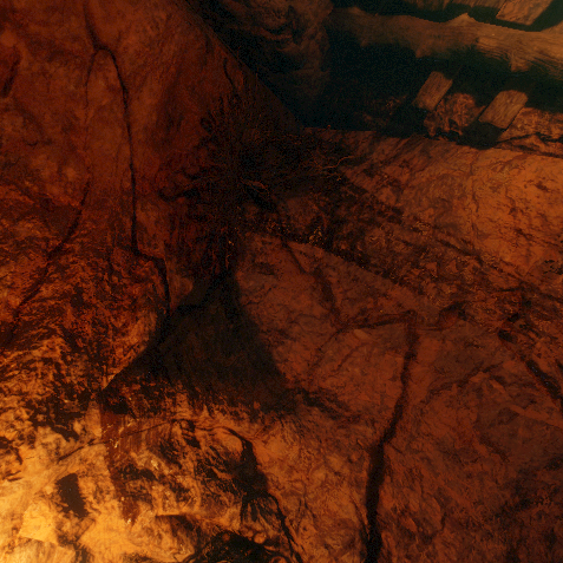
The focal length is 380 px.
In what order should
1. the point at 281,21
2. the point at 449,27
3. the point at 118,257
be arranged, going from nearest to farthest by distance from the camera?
the point at 118,257 < the point at 449,27 < the point at 281,21

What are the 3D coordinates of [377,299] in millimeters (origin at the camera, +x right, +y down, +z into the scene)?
(972, 174, 3930)

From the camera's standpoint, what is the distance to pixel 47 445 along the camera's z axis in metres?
3.05

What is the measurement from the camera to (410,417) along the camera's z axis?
3698mm

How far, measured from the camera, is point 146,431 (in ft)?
12.1

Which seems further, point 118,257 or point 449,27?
point 449,27

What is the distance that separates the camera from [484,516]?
3288 mm

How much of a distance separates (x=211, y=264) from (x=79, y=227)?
5.04ft

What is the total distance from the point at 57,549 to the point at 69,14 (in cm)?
437

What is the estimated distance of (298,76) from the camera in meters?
4.57

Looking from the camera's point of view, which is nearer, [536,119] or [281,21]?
[536,119]

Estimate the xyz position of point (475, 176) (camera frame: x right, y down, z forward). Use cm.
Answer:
(181, -99, 359)

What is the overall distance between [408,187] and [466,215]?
2.11 feet

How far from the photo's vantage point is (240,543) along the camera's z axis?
3.73 meters

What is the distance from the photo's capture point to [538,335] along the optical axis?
3.32 meters

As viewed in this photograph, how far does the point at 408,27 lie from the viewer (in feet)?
12.1

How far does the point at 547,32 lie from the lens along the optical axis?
3.30 metres

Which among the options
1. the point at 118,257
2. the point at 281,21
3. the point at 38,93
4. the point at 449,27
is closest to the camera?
the point at 38,93

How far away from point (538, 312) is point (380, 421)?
171 centimetres

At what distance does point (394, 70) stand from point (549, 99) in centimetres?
174

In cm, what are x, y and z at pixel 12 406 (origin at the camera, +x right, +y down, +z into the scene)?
(-198, 91, 273)

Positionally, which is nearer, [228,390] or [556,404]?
[556,404]

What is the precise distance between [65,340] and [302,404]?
92.8 inches
